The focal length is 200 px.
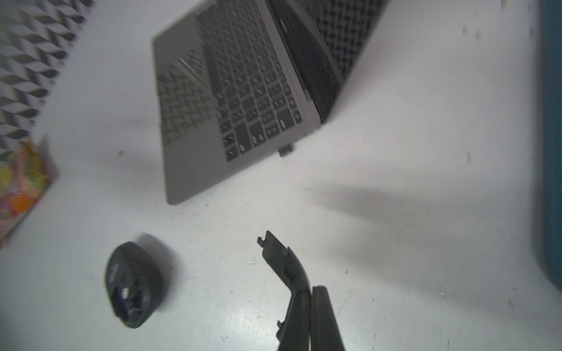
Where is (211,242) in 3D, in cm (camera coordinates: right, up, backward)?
(-8.2, -6.4, -21.4)

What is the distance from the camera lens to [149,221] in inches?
9.73

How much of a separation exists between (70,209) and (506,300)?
20.24 inches

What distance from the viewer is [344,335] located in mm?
156

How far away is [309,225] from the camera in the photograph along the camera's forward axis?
18.5 cm

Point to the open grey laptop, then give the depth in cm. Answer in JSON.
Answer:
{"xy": [195, 121], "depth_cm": 25.0}

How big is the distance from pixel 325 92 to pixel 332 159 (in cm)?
6.5

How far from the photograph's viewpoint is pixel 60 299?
26.6 cm

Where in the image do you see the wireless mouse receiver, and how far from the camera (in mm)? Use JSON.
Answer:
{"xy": [285, 150], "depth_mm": 206}

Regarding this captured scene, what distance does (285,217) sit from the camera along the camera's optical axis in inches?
7.63

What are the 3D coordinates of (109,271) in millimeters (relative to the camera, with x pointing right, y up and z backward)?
(-198, -94, -218)

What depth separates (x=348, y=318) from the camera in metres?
0.16

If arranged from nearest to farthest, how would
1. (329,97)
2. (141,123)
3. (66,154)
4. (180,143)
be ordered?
1. (329,97)
2. (180,143)
3. (141,123)
4. (66,154)

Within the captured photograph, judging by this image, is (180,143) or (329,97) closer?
(329,97)

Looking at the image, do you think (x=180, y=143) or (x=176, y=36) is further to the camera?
(x=176, y=36)

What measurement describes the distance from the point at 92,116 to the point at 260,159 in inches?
14.11

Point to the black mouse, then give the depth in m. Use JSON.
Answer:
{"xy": [130, 282], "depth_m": 0.204}

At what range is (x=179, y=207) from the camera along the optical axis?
237mm

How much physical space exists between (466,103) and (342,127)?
0.336 ft

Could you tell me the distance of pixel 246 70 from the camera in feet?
0.78
